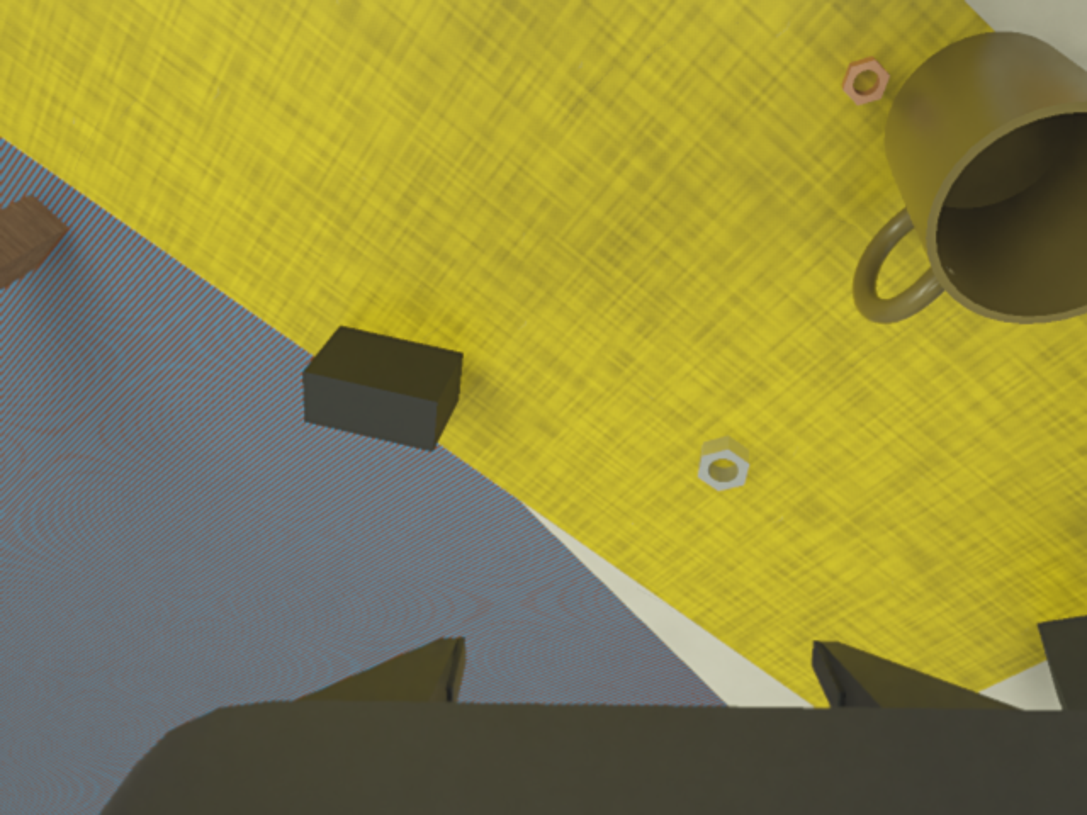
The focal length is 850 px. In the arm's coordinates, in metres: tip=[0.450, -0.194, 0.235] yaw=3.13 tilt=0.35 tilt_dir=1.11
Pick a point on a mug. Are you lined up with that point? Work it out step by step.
Mug: pixel (1001, 196)
Going straight down, the gripper lands at: (704, 138)
Offset right in the image ~ 0.130 m
Offset up in the image ~ -0.018 m
Image right, in the arm's axes = (cos(yaw), sin(yaw)) = (cos(3.13), sin(3.13)) = (-1.000, 0.012)
Image up, in the arm's axes = (-sin(yaw), cos(yaw)) = (-0.012, -1.000)
Move = offset right * image right + offset up * image up = 0.130 * (-1.000, 0.012) + (-0.018) * (-0.012, -1.000) = (-0.130, 0.020) m
Target = tip + move = (0.450, -0.194) + (-0.130, 0.020) = (0.320, -0.174) m
Length of the move = sqrt((-0.130)**2 + 0.020**2) = 0.132 m
Lined up (within 0.02 m)? 0.132 >= 0.02, so no
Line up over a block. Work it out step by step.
Block: pixel (382, 387)
Going straight down, the gripper lands at: (704, 138)
Offset right in the image ~ -0.153 m
Offset up in the image ~ -0.119 m
Image right, in the arm's axes = (cos(yaw), sin(yaw)) = (cos(3.13), sin(3.13)) = (-1.000, 0.012)
Image up, in the arm's axes = (-sin(yaw), cos(yaw)) = (-0.012, -1.000)
Move = offset right * image right + offset up * image up = -0.153 * (-1.000, 0.012) + (-0.119) * (-0.012, -1.000) = (0.154, 0.117) m
Target = tip + move = (0.450, -0.194) + (0.154, 0.117) = (0.604, -0.077) m
Length of the move = sqrt(0.154**2 + 0.117**2) = 0.193 m
Already lined up (within 0.02 m)? 0.193 >= 0.02, so no
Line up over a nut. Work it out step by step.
Nut: pixel (875, 89)
Going straight down, the gripper lands at: (704, 138)
Offset right in the image ~ 0.069 m
Offset up in the image ~ 0.026 m
Image right, in the arm's axes = (cos(yaw), sin(yaw)) = (cos(3.13), sin(3.13)) = (-1.000, 0.012)
Image up, in the arm's axes = (-sin(yaw), cos(yaw)) = (-0.012, -1.000)
Move = offset right * image right + offset up * image up = 0.069 * (-1.000, 0.012) + 0.026 * (-0.012, -1.000) = (-0.069, -0.025) m
Target = tip + move = (0.450, -0.194) + (-0.069, -0.025) = (0.381, -0.219) m
Length of the move = sqrt((-0.069)**2 + (-0.025)**2) = 0.073 m
Already lined up (within 0.02 m)? 0.073 >= 0.02, so no
